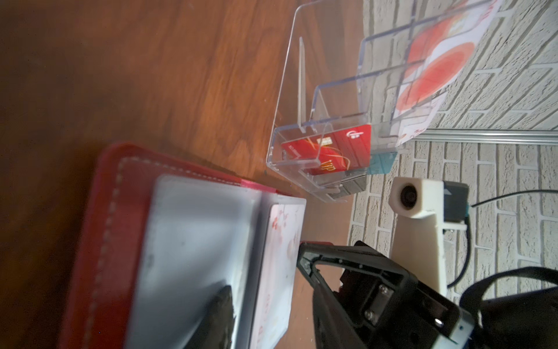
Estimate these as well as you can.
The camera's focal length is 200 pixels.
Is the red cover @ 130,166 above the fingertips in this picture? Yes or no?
yes

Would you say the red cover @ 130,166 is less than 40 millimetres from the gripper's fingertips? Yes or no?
no

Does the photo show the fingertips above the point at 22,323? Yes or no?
yes

